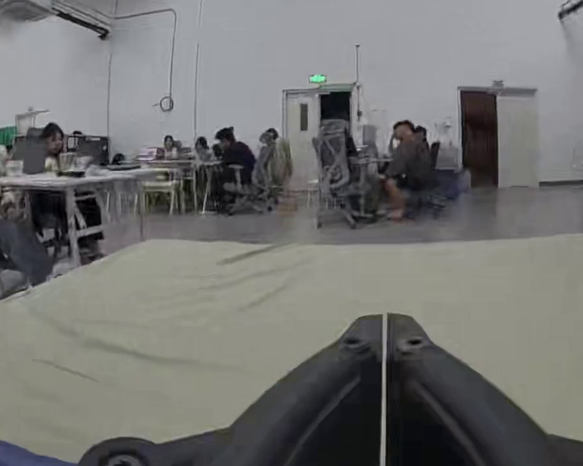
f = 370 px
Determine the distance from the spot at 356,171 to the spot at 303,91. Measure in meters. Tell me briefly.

Roughly 3.7 metres.

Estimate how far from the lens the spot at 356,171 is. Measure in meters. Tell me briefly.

Looks like 4.0 metres.

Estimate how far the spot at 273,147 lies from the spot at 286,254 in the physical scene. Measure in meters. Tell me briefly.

About 4.1 metres.

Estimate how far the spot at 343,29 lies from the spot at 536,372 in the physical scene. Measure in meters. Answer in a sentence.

It comes to 7.5 metres.

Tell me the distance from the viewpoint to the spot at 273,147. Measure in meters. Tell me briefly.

Depth: 5.3 metres.

